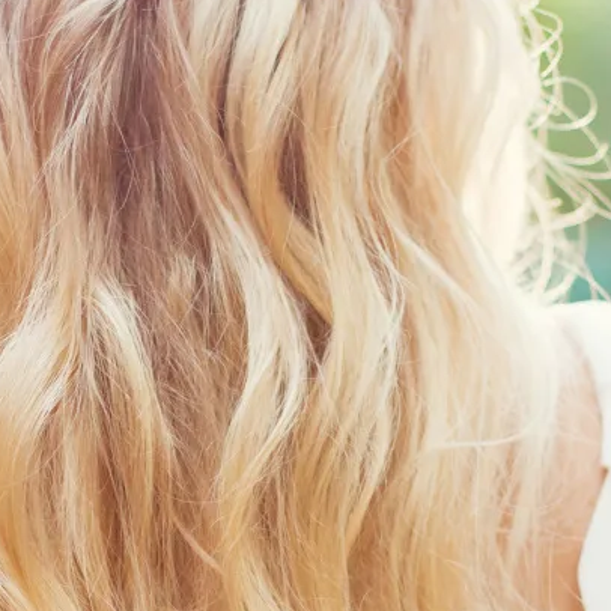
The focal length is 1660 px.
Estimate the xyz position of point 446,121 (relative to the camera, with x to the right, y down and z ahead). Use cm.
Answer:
(13, -17, 157)

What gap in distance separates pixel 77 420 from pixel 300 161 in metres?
0.30

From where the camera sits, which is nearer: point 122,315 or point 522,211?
point 122,315

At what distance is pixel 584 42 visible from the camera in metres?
28.8

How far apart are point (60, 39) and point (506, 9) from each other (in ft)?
1.54

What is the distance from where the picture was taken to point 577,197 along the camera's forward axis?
199 cm

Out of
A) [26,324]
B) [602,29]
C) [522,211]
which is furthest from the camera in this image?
[602,29]

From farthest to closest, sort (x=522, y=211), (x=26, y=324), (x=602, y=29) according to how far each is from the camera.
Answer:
(x=602, y=29) > (x=522, y=211) > (x=26, y=324)

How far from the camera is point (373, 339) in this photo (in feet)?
4.79

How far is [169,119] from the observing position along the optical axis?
145cm

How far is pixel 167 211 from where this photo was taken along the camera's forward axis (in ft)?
4.78

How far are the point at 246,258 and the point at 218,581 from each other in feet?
0.91

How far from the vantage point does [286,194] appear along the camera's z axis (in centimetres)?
149

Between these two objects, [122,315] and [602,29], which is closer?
[122,315]

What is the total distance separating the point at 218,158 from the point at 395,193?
0.61ft

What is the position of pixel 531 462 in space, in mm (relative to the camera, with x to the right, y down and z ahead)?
(198, 137, 1514)

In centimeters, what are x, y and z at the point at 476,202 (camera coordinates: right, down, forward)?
(17, -11, 172)

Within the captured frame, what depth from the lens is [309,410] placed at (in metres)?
1.45

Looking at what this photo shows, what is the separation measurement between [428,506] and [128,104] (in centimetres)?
44

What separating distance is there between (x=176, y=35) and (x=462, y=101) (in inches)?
12.0

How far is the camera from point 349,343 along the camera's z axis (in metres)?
1.46

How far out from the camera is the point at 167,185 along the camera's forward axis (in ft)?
4.77
